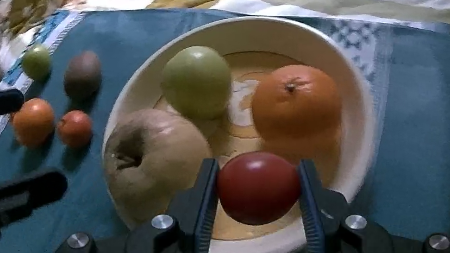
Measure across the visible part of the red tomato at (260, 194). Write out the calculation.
Physical size ≈ 2.9 cm
Edge pixels: (250, 152), (268, 223)
Size in pixels = √((268 - 250)² + (223 - 152)²) = 73 px
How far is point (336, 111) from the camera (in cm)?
16.5
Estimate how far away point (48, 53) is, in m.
0.323
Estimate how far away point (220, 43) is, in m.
0.255
